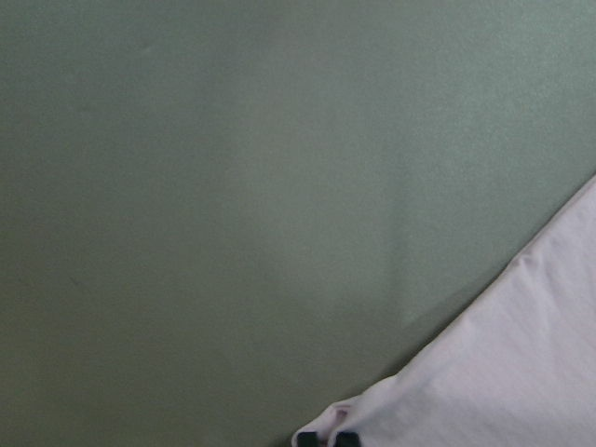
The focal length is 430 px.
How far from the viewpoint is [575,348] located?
0.546 ft

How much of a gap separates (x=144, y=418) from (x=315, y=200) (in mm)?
103

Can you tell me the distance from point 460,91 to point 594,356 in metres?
0.116

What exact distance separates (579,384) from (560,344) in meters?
0.017

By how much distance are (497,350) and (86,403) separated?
155mm

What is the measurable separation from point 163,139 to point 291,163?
5.1cm

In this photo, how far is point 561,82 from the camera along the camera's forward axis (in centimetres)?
17.9

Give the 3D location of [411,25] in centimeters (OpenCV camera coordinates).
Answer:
(4.7, -8.3, 17.9)

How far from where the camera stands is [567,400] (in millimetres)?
164

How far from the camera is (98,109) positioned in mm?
170

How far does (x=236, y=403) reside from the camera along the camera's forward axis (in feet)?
0.528

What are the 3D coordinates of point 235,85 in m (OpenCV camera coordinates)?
(-0.025, -0.056, 0.173)

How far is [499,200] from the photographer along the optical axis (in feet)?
0.568

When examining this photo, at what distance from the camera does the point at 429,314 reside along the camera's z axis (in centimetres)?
16.7

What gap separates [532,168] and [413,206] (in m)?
0.052

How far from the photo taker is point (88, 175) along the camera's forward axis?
0.167 m

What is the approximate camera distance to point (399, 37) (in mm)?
178

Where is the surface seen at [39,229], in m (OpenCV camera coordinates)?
(-0.098, 0.001, 0.164)
